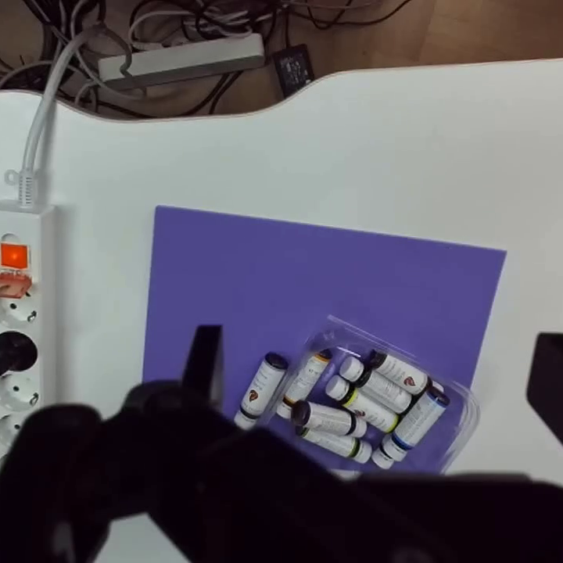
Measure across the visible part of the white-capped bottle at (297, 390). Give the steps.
Real span ≈ 8.0 cm
Opposite edges: (281, 415), (326, 349)
Apparent span = √((326 - 281)² + (415 - 349)²) = 80 px
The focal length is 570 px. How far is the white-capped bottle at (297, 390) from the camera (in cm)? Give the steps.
Distance from the camera = focal length · real span / apparent span = 570 · 8.0 / 80 = 57.0 cm
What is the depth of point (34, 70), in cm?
133.4
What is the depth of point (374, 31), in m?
1.320
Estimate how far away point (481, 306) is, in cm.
55.1
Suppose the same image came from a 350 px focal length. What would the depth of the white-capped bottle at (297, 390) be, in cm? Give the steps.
Distance from the camera = focal length · real span / apparent span = 350 · 8.0 / 80 = 35.0 cm
